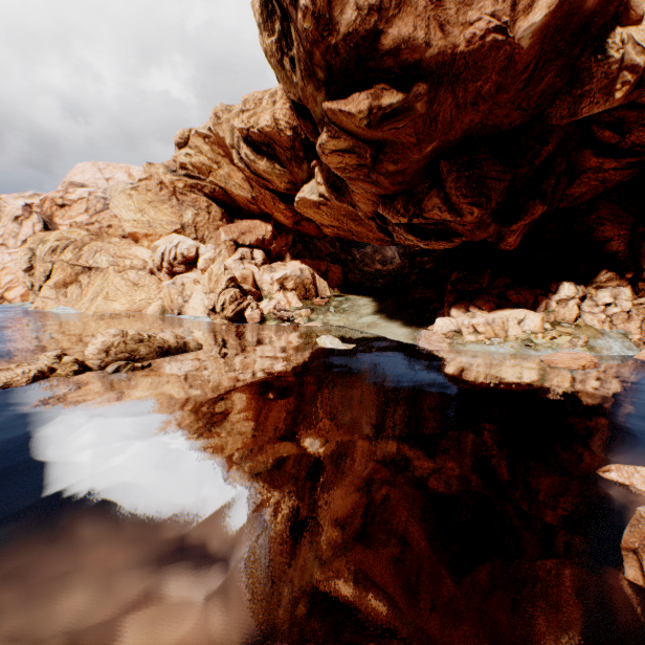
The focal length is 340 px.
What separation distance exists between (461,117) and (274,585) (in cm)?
2901

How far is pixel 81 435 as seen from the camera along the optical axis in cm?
1450

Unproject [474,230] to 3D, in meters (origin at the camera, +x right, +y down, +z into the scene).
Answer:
(15.26, -9.22, 33.50)

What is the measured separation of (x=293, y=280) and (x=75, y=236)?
4718 cm

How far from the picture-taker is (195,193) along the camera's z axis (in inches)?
2387

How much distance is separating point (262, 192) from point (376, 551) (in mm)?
51835

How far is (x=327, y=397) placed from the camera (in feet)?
63.6

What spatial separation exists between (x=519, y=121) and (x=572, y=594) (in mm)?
31439

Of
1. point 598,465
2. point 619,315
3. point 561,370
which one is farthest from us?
point 619,315

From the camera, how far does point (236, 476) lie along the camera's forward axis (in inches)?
463

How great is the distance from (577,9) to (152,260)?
212 ft

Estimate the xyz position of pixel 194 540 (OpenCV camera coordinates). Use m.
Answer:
(-3.41, 5.78, 8.95)

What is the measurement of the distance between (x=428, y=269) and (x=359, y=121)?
3773 centimetres

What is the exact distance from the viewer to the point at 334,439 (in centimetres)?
1446

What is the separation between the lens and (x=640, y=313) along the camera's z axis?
34.9 meters

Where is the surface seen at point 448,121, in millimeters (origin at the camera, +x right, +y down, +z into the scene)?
(9294, -14819, 24565)

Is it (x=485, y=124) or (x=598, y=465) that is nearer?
(x=598, y=465)

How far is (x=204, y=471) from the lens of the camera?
1204 cm

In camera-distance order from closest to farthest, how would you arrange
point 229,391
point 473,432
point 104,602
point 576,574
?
point 104,602 → point 576,574 → point 473,432 → point 229,391

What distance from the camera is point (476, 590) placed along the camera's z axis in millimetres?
7659

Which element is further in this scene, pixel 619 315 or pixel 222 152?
pixel 222 152

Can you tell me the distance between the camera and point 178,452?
13.2m

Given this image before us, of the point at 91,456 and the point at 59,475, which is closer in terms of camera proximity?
the point at 59,475
